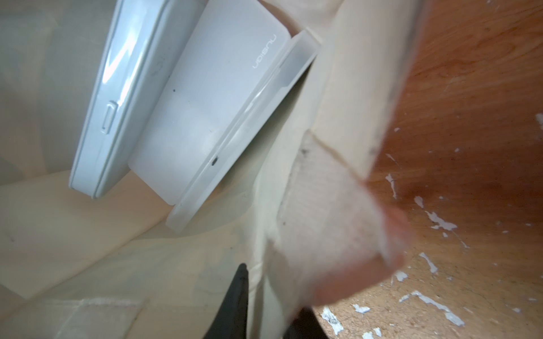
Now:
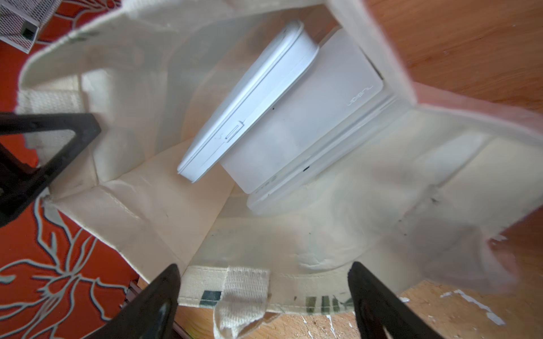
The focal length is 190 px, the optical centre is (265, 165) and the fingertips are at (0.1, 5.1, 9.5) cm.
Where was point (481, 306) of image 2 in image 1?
[439, 306]
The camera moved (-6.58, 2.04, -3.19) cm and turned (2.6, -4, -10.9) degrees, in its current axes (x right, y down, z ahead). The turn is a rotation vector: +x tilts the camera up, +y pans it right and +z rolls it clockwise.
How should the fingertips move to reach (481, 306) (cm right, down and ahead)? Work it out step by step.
Match in image 1: (439, 306)
Lens distortion: small
Without the rotation = (439, 306) rotated by (-2.6, 4, 10.9) degrees = (438, 366)
Parallax in y = 366 - 306 = 60 px
Pixels from centre = 366 - 165 = 201 px
Depth = (focal length * move down - pixels from centre * move ahead) / parallax = (190 * 2.04 - 201 * (-3.19)) / 60 = (387.6 - (-641.19)) / 60 = 1028.79 / 60 = 17.1 cm
Right of the camera: about 19.5 cm
Down from the camera: about 11.8 cm
Offset = (right, down, depth) - fingertips = (19.5, 11.8, 17.1) - (0.1, 5.1, 9.5) = (19.4, 6.7, 7.6) cm
Between the fingers? no
